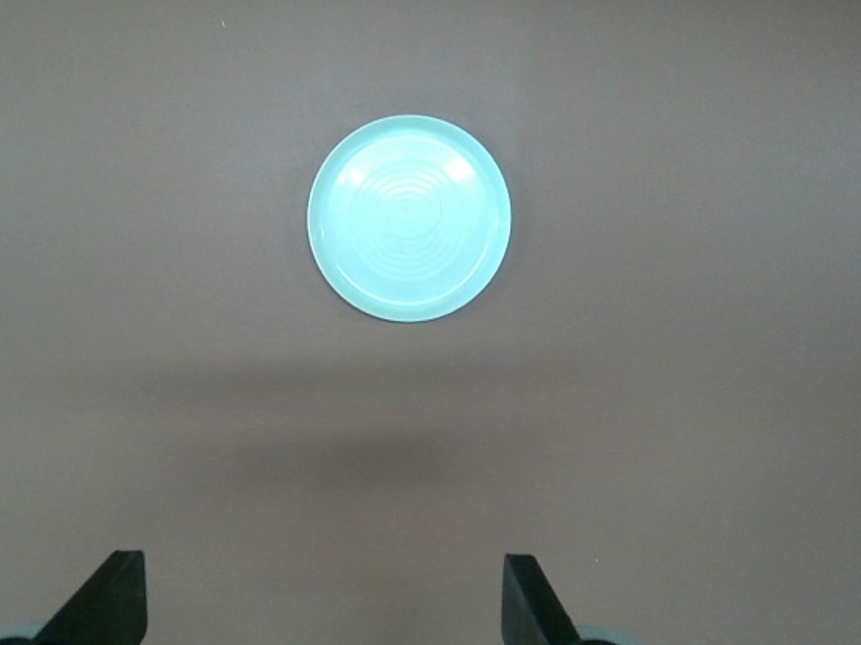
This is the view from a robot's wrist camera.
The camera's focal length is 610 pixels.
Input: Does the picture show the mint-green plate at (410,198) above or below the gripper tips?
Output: above
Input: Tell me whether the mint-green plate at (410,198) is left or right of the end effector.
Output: right
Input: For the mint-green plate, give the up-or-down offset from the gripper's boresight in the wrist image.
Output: 0.157 meters up
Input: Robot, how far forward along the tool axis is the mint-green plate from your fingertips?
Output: approximately 0.412 meters
